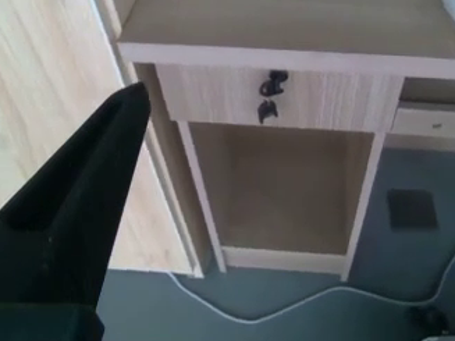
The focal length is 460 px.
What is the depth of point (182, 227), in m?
0.830
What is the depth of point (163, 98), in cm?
61.6
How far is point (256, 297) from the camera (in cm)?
99.7
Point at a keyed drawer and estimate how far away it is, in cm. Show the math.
Location: (241, 96)
Edges: (163, 92), (395, 104)
Span in pixels = √((395 − 163)² + (104 − 92)²) = 232 px
True span ≈ 28.2 cm
Depth = focal length × true span / span in pixels = 460 × 28.2 / 232 = 55.9 cm
